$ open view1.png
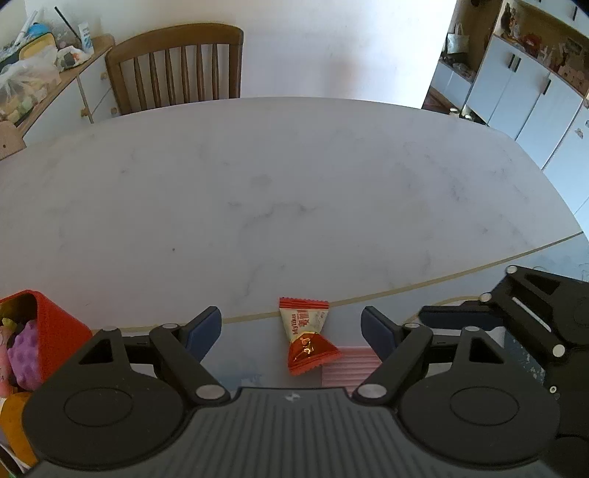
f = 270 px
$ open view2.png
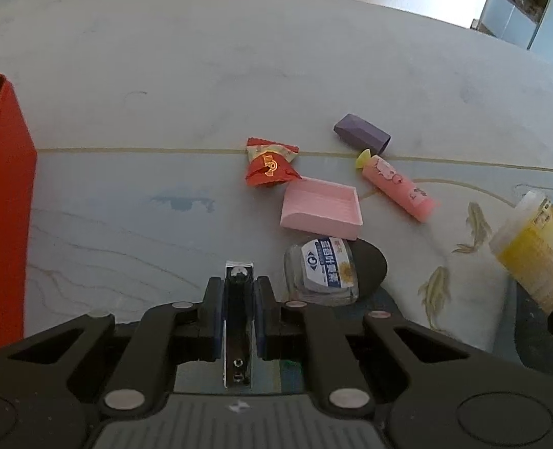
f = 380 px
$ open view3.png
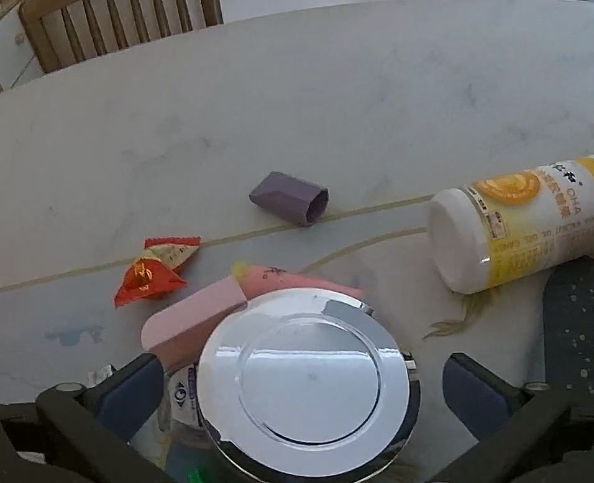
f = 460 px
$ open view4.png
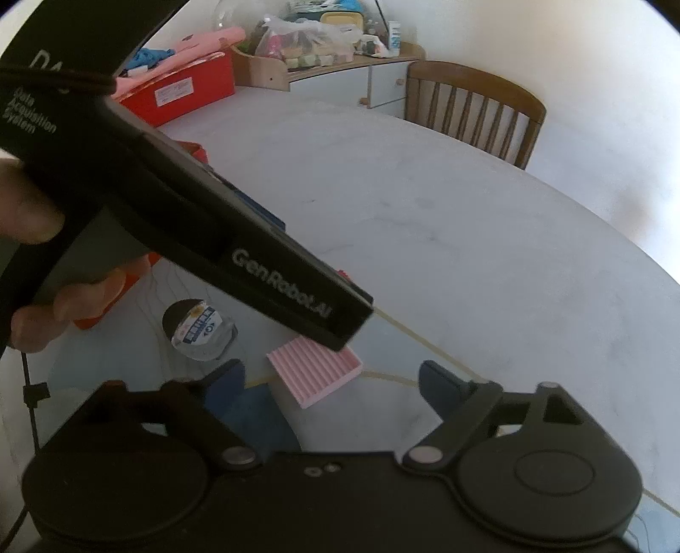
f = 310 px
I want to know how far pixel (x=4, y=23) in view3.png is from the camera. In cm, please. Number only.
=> 74.1
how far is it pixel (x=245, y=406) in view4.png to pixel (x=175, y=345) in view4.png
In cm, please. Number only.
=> 5.9
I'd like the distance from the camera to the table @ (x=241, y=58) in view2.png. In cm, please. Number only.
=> 31.1
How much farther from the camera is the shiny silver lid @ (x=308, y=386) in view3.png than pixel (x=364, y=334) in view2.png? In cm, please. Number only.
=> 5.0
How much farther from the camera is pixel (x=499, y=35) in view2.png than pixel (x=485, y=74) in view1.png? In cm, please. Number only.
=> 71.6
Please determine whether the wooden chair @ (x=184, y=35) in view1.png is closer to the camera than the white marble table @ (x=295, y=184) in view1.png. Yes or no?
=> No.
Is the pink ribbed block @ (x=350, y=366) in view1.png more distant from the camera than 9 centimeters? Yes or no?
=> Yes.
